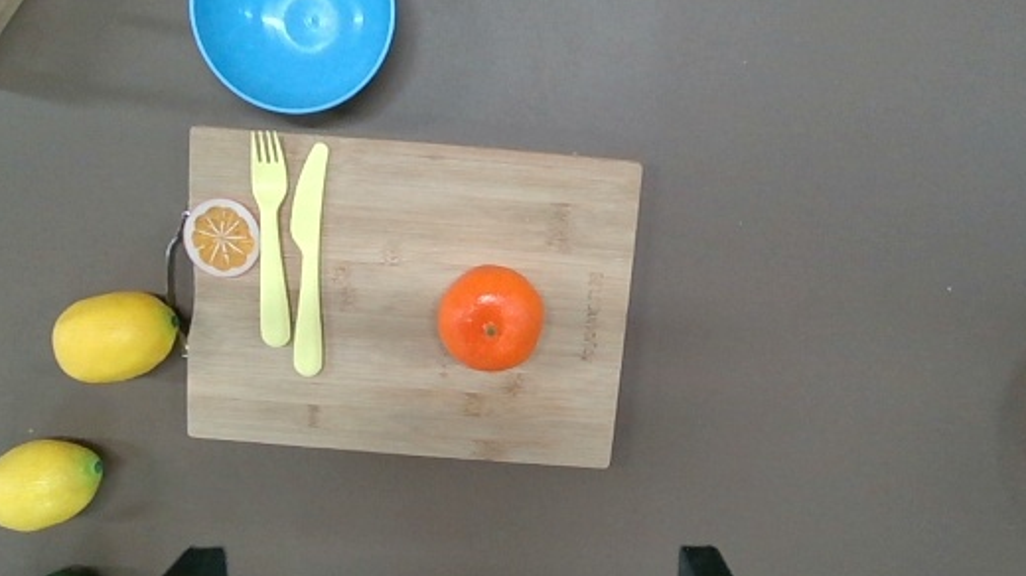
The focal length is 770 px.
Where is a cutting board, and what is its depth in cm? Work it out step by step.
Location: (415, 216)
Endpoints: (195, 280), (626, 317)
Size in the image = √((626 - 195)² + (317 - 280)²) = 433 px
Real size ≈ 32.4 cm
Depth = focal length · real size / size in the image = 770 · 32.4 / 433 = 57.6 cm
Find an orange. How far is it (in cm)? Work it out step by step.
Location: (490, 316)
Endpoints: (439, 317), (543, 317)
Size in the image = 543 - 439 = 104 px
Real size ≈ 7.3 cm
Depth = focal length · real size / size in the image = 770 · 7.3 / 104 = 54.0 cm
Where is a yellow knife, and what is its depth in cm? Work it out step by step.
Location: (306, 208)
Endpoints: (304, 375), (310, 150)
Size in the image = √((310 - 304)² + (375 - 150)²) = 225 px
Real size ≈ 16.9 cm
Depth = focal length · real size / size in the image = 770 · 16.9 / 225 = 57.8 cm
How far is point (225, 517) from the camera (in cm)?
61.5
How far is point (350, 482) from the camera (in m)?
0.611
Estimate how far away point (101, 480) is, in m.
0.609
